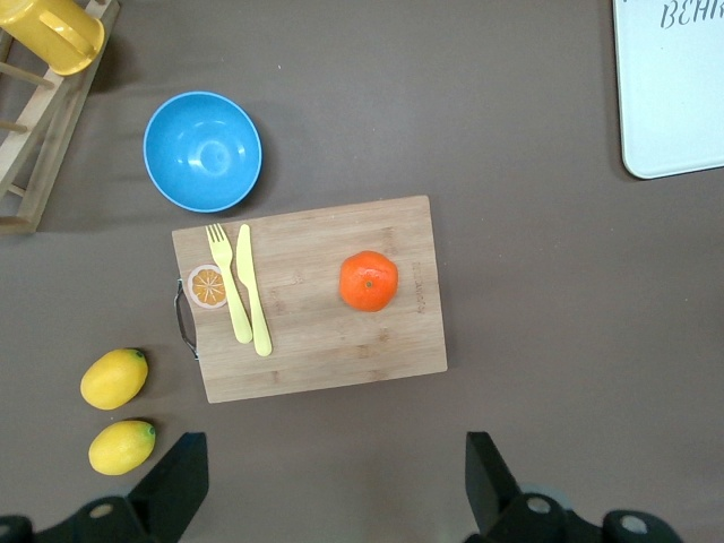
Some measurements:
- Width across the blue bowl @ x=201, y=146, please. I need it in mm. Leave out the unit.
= 132
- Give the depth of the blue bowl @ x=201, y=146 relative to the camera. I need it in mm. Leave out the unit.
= 536
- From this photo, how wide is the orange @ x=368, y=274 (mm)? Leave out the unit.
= 69
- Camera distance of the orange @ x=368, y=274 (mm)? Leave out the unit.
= 512
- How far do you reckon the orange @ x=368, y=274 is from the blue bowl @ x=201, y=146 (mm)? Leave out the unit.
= 259
